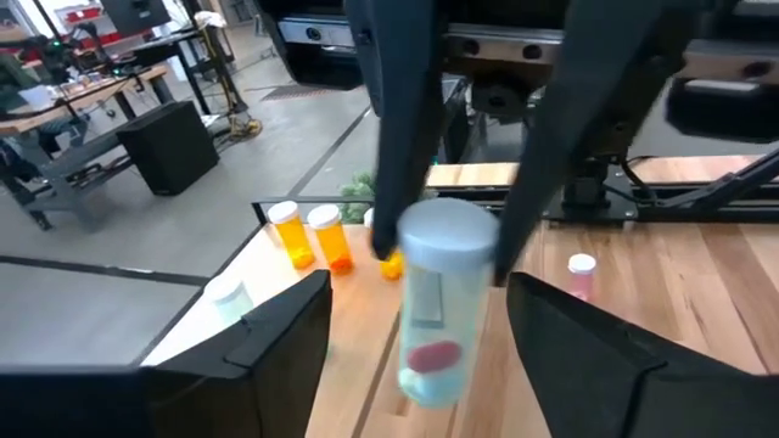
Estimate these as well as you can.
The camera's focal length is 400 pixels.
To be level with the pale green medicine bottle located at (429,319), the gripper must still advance 7 millimeters.
